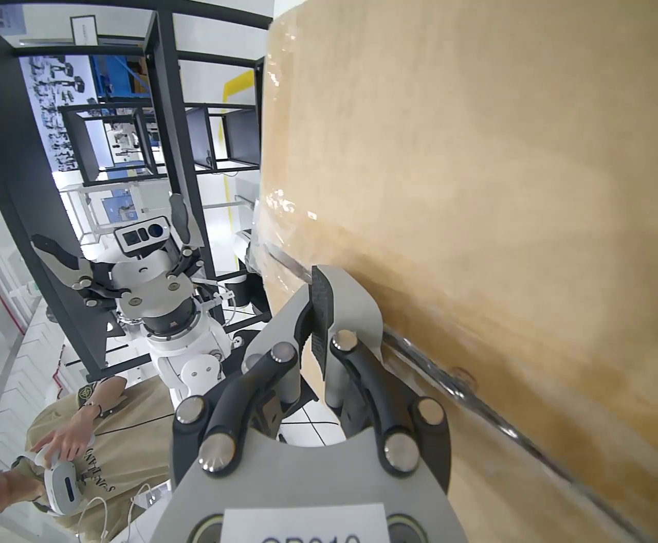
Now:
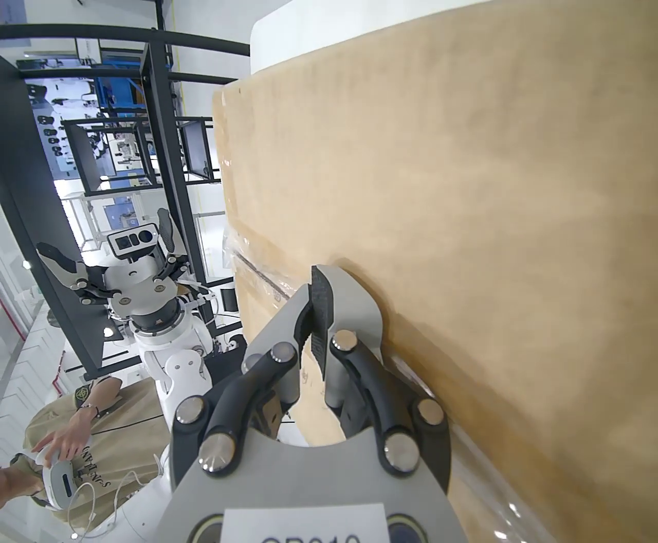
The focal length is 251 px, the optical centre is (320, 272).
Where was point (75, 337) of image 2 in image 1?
[76, 334]
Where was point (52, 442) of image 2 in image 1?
[52, 441]
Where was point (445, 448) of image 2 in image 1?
on the gripper
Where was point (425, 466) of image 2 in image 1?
on the gripper
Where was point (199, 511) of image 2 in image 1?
on the gripper
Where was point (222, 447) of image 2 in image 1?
on the gripper
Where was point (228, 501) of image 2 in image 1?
on the gripper
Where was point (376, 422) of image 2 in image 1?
on the gripper
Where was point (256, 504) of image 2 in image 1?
on the gripper
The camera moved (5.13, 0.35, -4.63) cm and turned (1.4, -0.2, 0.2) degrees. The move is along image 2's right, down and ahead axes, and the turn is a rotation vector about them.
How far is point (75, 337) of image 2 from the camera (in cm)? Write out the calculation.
Match in image 1: (76, 334)
Lens distortion: too large to triangulate
Estimated depth ≈ 61.5 cm
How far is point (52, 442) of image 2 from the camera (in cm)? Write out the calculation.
Match in image 1: (52, 441)
Lens distortion: too large to triangulate
Estimated depth ≈ 76.1 cm
